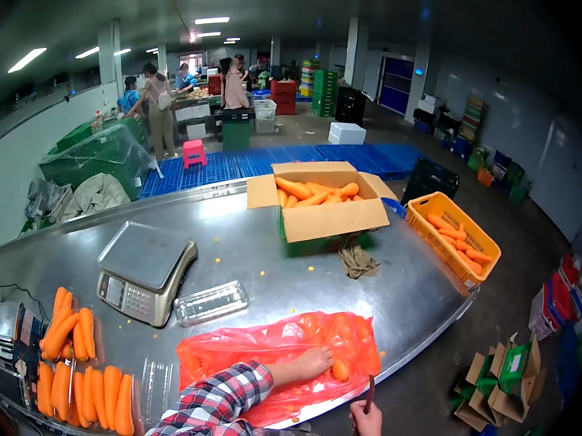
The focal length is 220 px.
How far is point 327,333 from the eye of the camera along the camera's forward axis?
1.868 ft

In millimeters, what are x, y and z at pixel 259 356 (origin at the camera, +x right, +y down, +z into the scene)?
(-80, 369, 510)

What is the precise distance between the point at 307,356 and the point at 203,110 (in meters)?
4.107

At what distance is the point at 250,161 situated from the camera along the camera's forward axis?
2.776 meters

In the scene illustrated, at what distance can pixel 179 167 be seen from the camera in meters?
2.568

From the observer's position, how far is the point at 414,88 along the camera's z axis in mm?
5401

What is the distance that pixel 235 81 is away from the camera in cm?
276.0

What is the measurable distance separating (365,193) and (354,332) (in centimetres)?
68.4

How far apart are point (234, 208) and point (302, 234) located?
43.4cm

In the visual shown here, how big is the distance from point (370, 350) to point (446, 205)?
109.7 centimetres

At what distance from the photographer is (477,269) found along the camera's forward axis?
0.853 metres

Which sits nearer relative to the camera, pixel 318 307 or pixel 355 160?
pixel 318 307

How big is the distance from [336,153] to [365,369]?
3235 mm

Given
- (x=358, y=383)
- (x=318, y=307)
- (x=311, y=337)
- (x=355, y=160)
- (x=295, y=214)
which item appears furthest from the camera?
(x=355, y=160)

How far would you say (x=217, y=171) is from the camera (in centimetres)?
255.8

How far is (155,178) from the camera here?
2.310 m

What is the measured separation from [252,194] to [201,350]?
2.007 feet

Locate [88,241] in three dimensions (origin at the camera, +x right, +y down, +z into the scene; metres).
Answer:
(-1.003, 0.116, 0.766)

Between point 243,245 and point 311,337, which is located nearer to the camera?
point 311,337

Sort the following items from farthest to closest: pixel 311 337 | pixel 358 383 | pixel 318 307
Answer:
pixel 318 307 → pixel 311 337 → pixel 358 383

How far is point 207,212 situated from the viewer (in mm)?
1028

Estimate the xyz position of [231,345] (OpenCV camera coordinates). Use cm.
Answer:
(-16.0, 35.1, 52.9)
